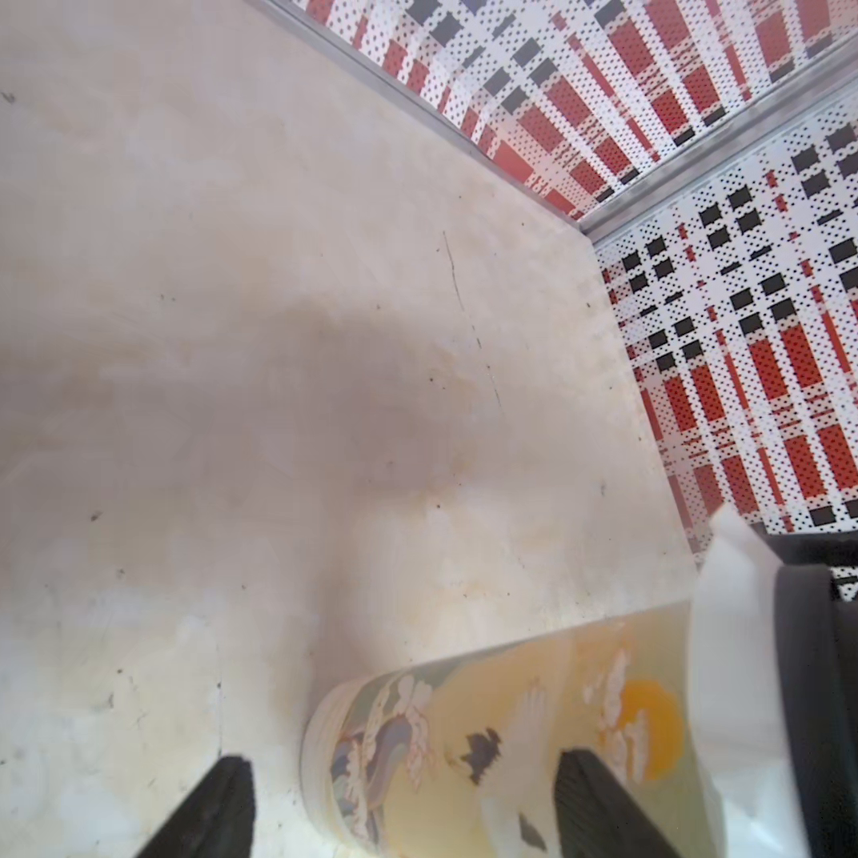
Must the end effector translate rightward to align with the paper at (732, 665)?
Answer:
Yes.
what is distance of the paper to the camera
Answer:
About 10.5 centimetres.
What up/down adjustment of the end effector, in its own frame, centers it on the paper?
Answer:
Up: 1.0 centimetres.
